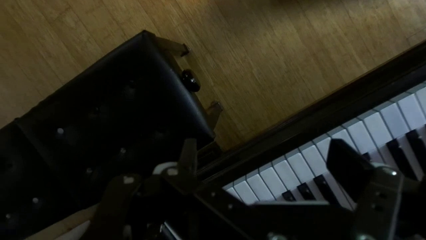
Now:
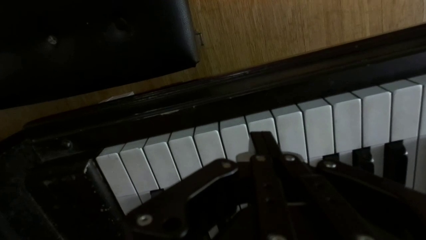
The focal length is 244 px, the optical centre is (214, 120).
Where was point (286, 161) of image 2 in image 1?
on the gripper
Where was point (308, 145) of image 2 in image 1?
[269, 190]
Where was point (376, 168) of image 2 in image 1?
[315, 193]
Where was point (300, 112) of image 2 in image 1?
[257, 174]
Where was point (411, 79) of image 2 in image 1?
[311, 141]
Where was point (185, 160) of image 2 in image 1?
hidden
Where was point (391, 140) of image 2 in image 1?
[314, 176]
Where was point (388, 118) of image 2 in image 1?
[305, 165]
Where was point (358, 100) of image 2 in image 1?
[284, 161]
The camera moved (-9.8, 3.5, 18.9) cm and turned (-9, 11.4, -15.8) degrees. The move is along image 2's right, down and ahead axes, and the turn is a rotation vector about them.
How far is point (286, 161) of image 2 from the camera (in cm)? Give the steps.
Same point in image 1: it moves with the camera, so can't triangulate
Depth ≈ 12.4 cm
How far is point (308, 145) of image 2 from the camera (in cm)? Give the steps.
Same point in image 1: (269, 190)
Lens distortion: small
Without the rotation = (269, 190) rotated by (9, -11.4, 15.8) degrees = (204, 155)
Shift in x = 204 - 308 = -104 px
Pixels from centre = 204 - 214 = -10 px
Depth = (focal length * move right - pixels from centre * move ahead) / shift = (244 * (-9.8) - (-10) * 18.9) / (-104) = (-2391.2 - (-189)) / (-104) = -2202.2 / (-104) = 21.2 cm
